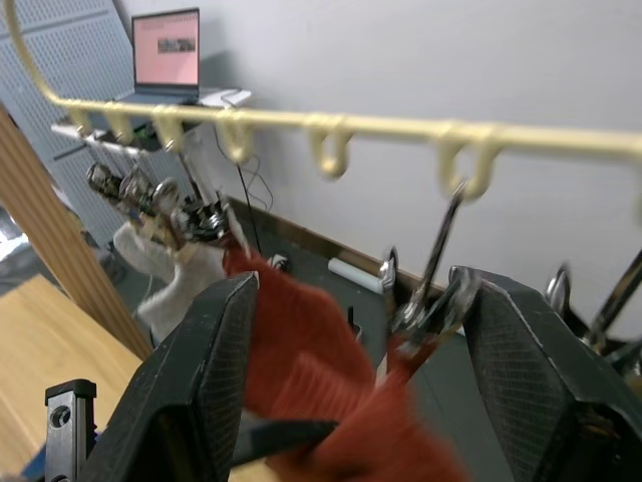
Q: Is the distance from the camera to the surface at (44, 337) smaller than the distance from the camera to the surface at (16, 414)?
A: No.
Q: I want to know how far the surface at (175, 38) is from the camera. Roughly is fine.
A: The camera is 119 cm from the surface at (175, 38).
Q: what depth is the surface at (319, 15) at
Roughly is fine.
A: The depth is 92 cm.
